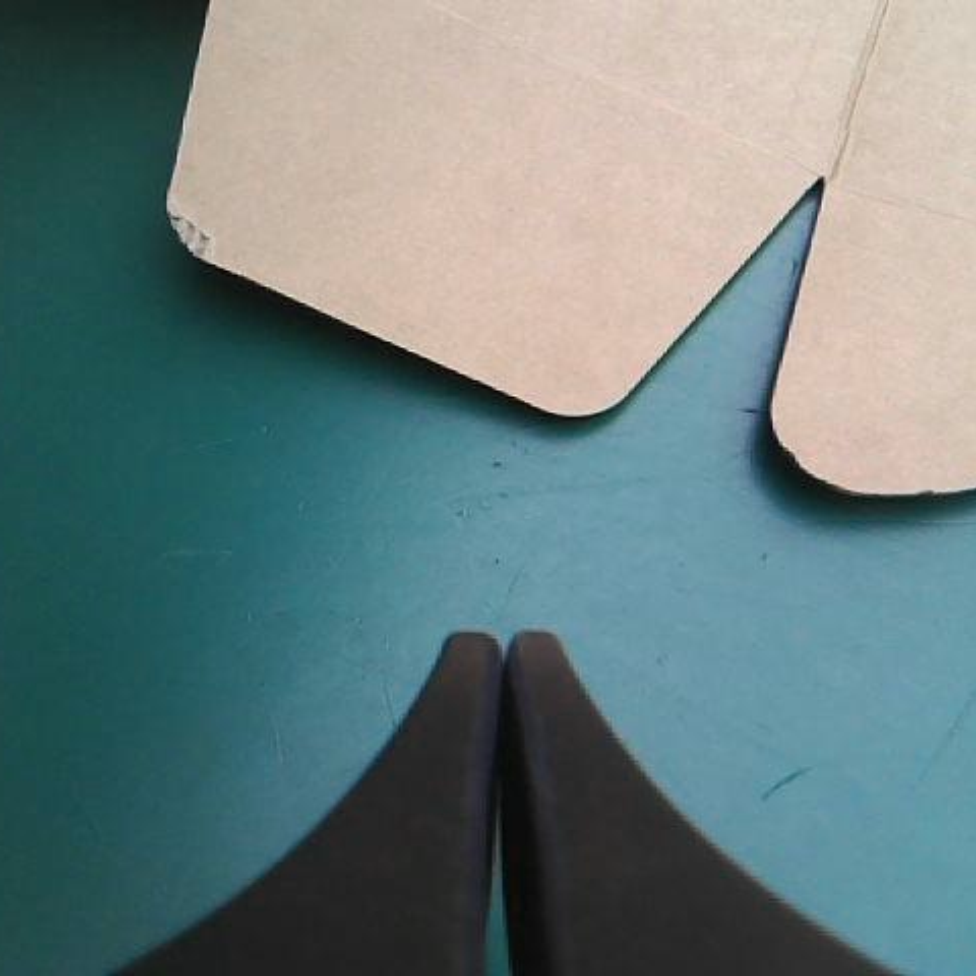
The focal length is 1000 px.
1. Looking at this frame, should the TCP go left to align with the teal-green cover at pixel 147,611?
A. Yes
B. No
A
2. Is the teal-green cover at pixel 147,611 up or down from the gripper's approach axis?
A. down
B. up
A
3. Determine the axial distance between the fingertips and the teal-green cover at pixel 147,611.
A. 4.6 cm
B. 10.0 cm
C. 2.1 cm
B
